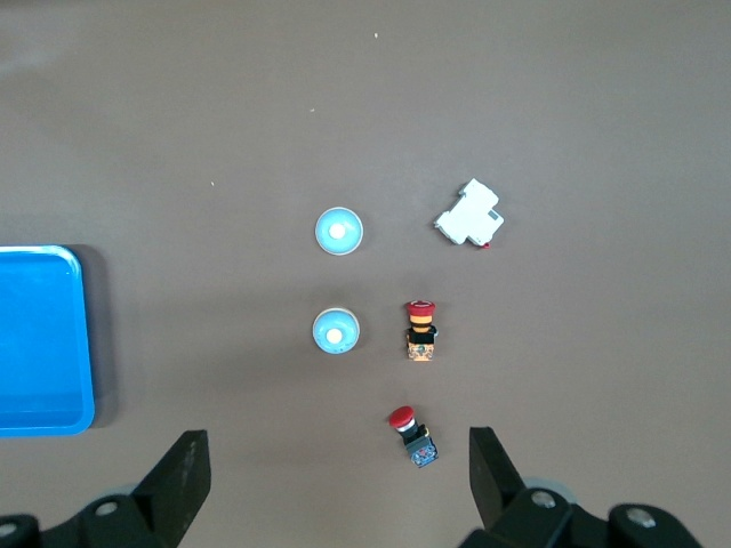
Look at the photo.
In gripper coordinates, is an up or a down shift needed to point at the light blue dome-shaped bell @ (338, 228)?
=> It's up in the gripper's frame.
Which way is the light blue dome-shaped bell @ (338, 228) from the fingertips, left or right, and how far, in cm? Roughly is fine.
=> 2 centimetres to the left, approximately.
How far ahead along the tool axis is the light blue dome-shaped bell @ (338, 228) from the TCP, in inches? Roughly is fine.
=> About 16 inches along the axis.
